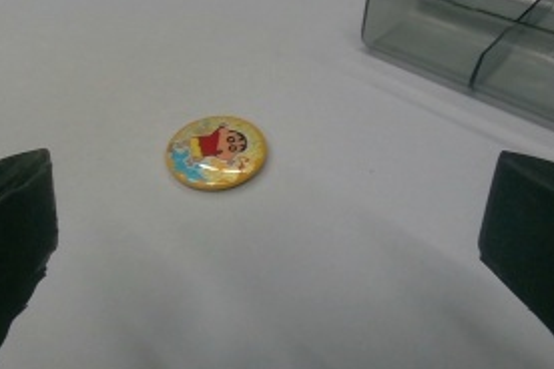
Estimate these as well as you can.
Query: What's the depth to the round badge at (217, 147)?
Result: 191 millimetres.
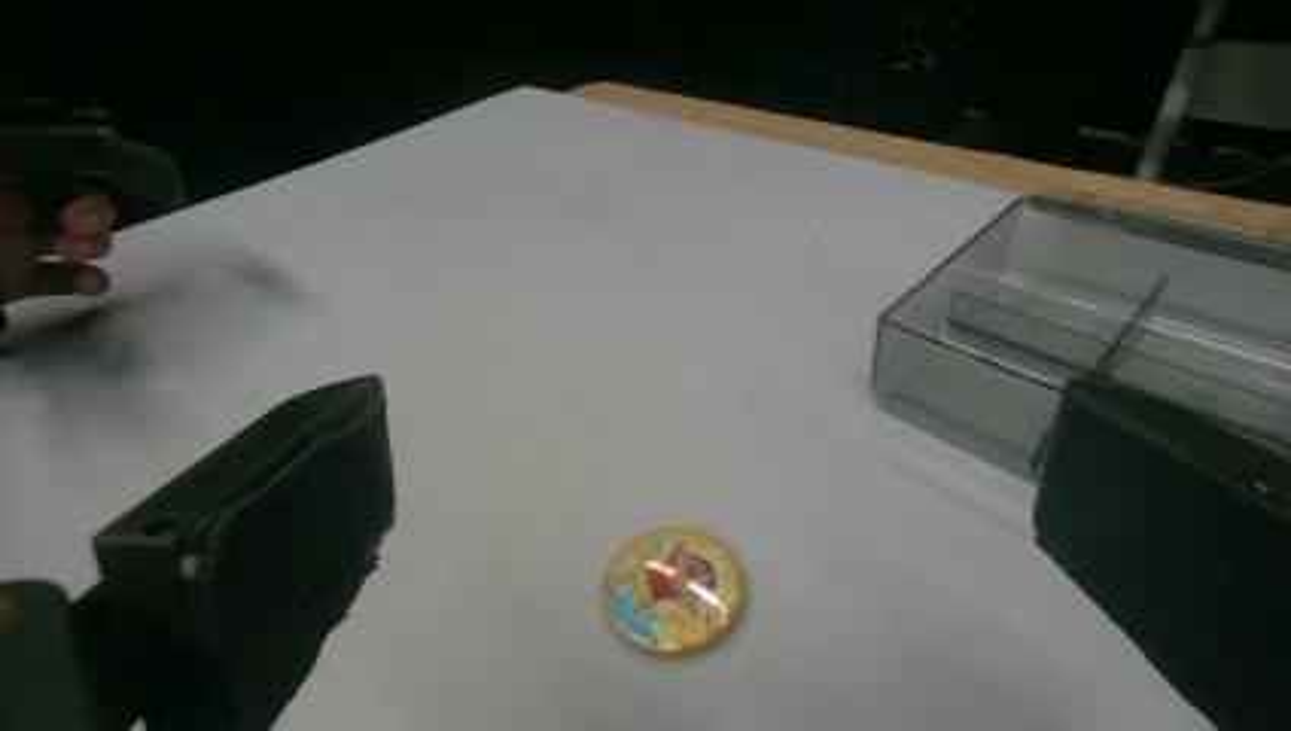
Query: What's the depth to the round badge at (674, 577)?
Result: 206 millimetres.
